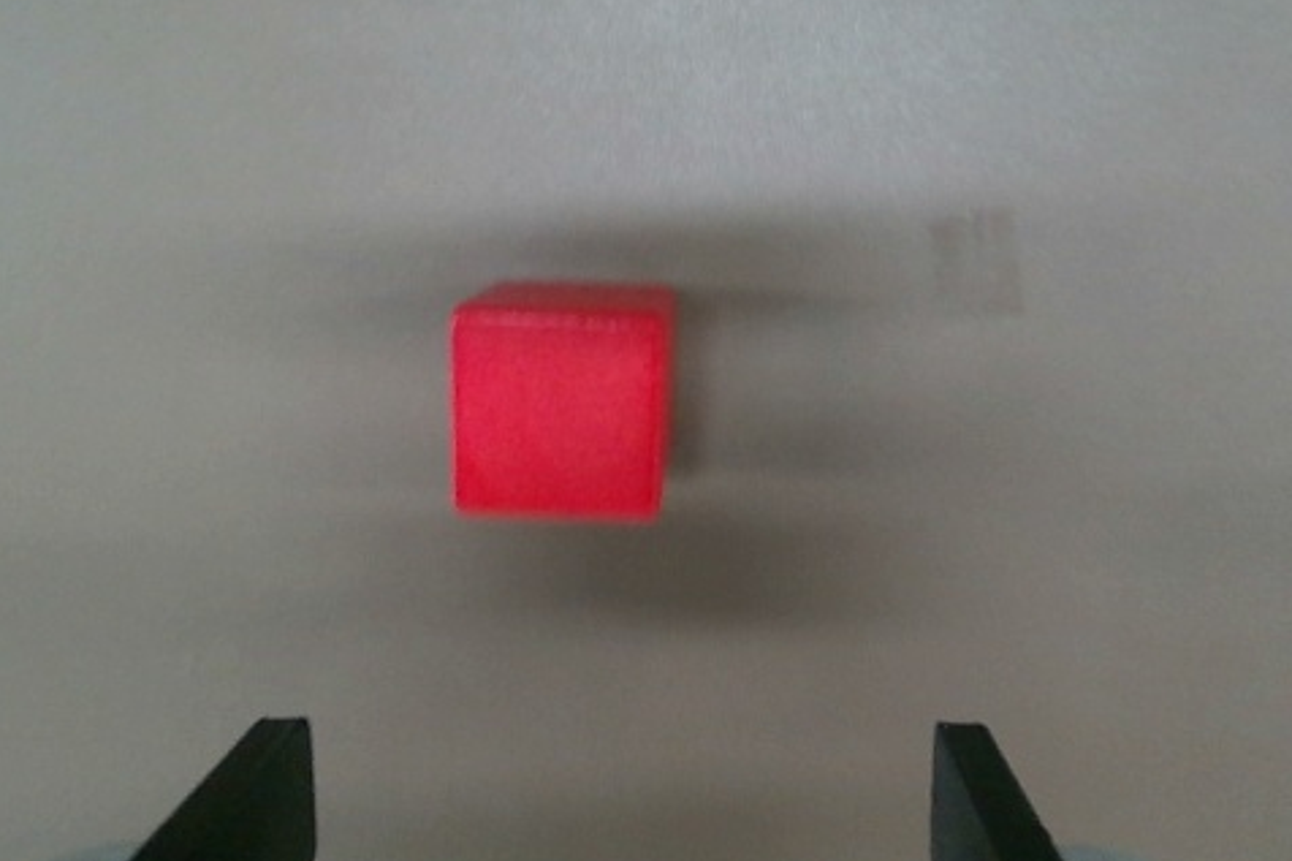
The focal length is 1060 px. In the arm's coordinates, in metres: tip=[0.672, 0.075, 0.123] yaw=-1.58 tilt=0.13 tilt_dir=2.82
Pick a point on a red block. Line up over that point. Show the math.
Red block: at (560, 362)
Spot straight below the gripper: (675, 463)
Error right in the picture ≈ -0.023 m
Error up in the picture ≈ 0.041 m
Picture right, in the arm's axes = (cos(yaw), sin(yaw)) = (cos(-1.58), sin(-1.58)) = (-0.009, -1.000)
Picture up, in the arm's axes = (-sin(yaw), cos(yaw)) = (1.000, -0.009)
Move = error right · picture right + error up · picture up = -0.023 · (-0.009, -1.000) + 0.041 · (1.000, -0.009) = (0.041, 0.023) m
Target = tip + move = (0.672, 0.075) + (0.041, 0.023) = (0.713, 0.098) m
Distance to move = √(0.041² + 0.023²) = 0.047 m
Already lined up (within 0.02 m)? 0.047 ≥ 0.02, so no
